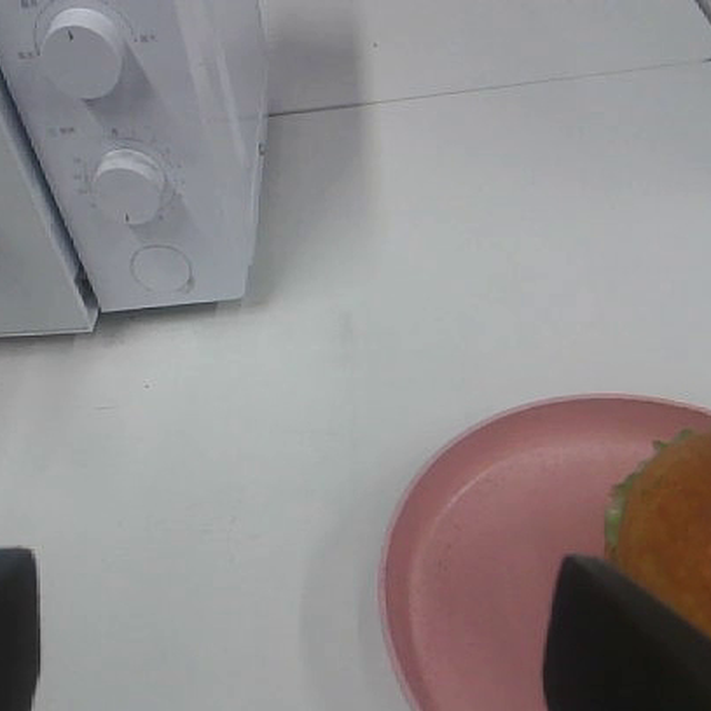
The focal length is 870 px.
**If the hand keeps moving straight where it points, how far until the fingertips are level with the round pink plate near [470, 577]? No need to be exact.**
approximately 0.23 m

